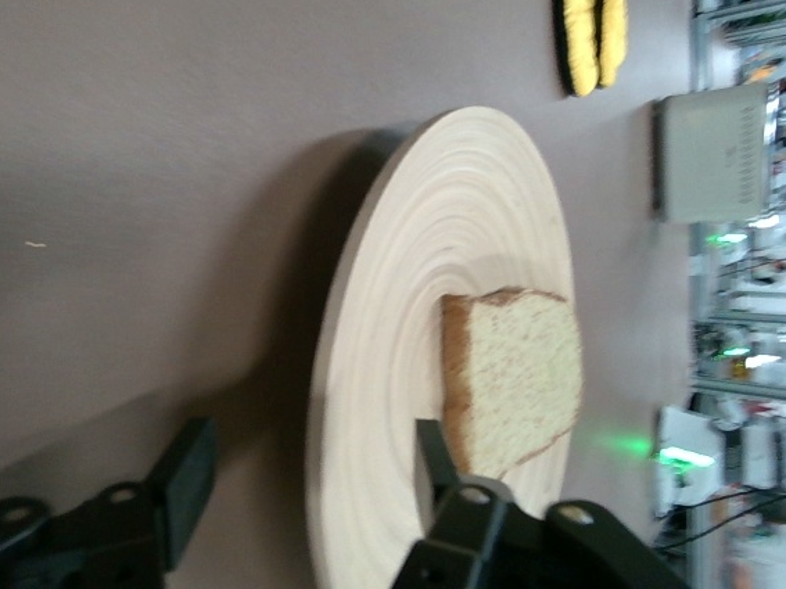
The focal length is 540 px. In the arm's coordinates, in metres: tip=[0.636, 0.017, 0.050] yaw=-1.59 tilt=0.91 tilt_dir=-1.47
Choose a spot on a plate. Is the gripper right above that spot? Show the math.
Plate: at (460, 214)
Going straight down, the gripper lands at: (207, 434)
Gap right in the picture ~ 0.156 m
Gap up in the picture ~ 0.089 m
Picture right, in the arm's axes = (cos(yaw), sin(yaw)) = (cos(-1.59), sin(-1.59)) = (-0.019, -1.000)
Picture up, in the arm's axes = (-sin(yaw), cos(yaw)) = (1.000, -0.019)
Move = gap right * picture right + gap up * picture up = 0.156 * (-0.019, -1.000) + 0.089 * (1.000, -0.019) = (0.086, -0.158) m
New position = tip + move = (0.636, 0.017) + (0.086, -0.158) = (0.722, -0.141) m
Length of the move = sqrt(0.086**2 + (-0.158)**2) = 0.180 m
Lined up (within 0.02 m)? 0.180 >= 0.02, so no
